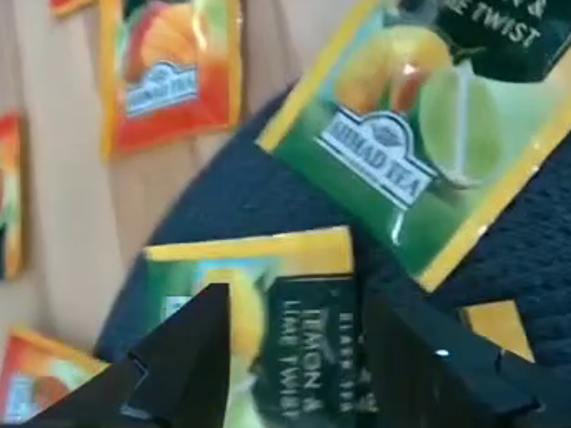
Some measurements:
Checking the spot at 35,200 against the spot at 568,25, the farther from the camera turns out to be the spot at 35,200.
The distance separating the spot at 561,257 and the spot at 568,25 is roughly 5.1cm.
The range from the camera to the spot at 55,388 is 18.9cm.
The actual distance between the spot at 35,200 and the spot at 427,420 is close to 19.4cm.
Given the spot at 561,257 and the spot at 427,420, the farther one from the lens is the spot at 561,257.
